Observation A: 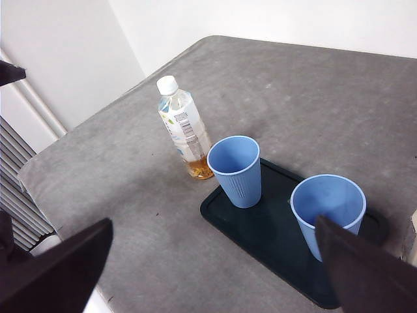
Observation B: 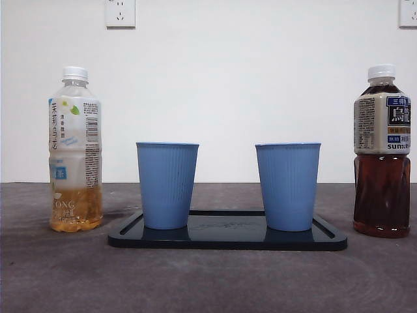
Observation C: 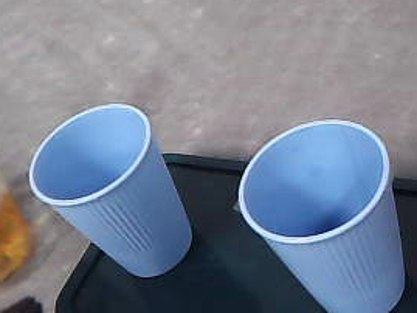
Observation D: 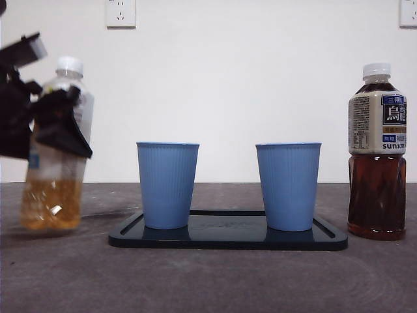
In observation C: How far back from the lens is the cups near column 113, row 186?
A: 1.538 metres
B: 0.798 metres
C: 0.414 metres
C
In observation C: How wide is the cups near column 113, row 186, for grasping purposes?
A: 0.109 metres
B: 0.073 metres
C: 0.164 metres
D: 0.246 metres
B
